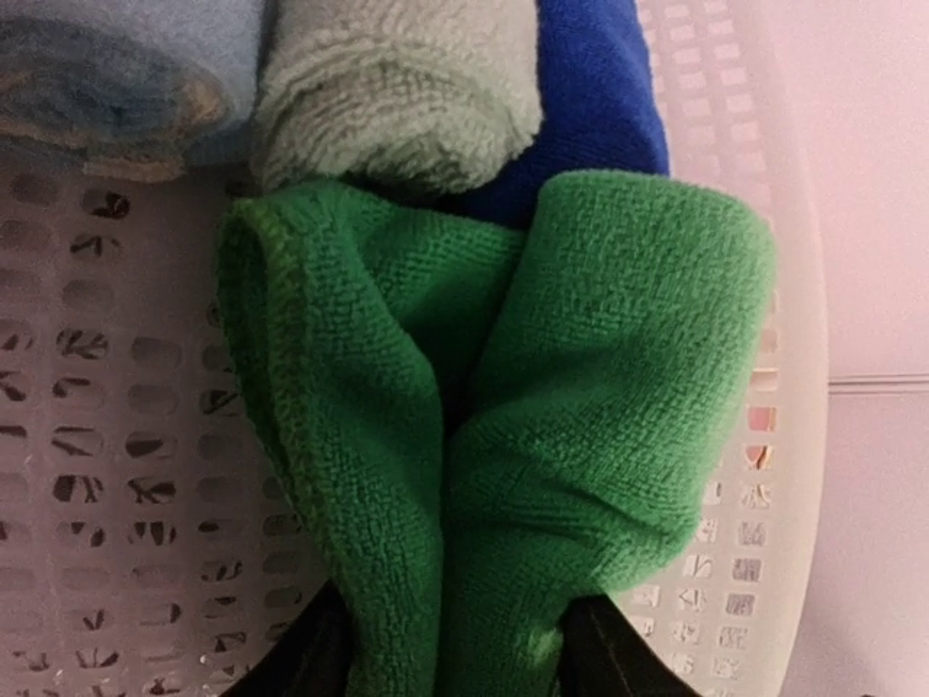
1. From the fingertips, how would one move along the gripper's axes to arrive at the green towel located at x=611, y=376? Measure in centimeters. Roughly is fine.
Approximately 2 centimetres to the right, 5 centimetres up and 0 centimetres forward.
